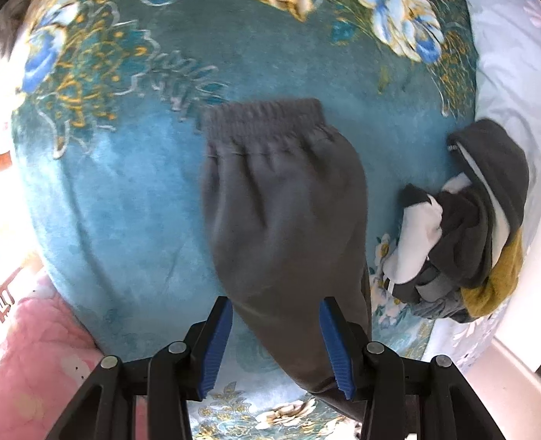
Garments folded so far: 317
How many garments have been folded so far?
317 garments
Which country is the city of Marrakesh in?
Morocco
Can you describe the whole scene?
A dark grey garment with a gathered elastic band lies on a blue floral blanket, with two black and blue gripper fingers at the bottom of the view. A pile of dark, white and mustard-coloured fabric sits on the right, and something pink is at the lower left.
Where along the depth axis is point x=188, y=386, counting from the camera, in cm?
5.9 cm.
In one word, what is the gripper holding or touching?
Garment
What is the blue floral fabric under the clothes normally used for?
It looks like bedding, which is normally used to cover a bed or keep someone warm.
